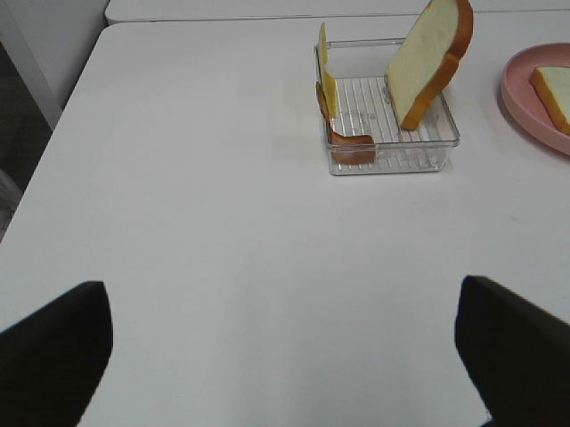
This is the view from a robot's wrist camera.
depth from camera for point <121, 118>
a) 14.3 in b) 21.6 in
b
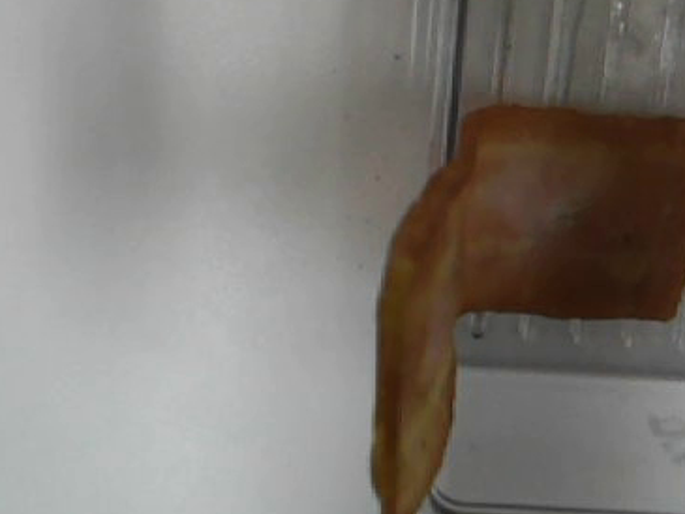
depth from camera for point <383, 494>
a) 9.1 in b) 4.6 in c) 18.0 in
b
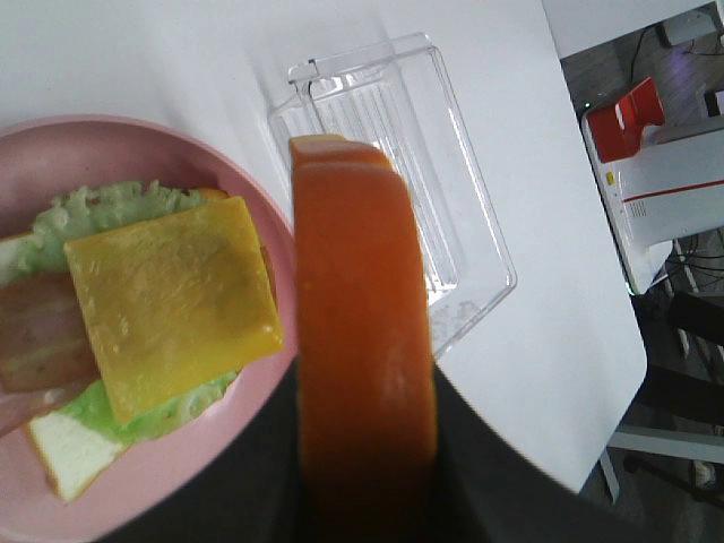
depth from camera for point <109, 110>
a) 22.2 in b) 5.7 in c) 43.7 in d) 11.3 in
d
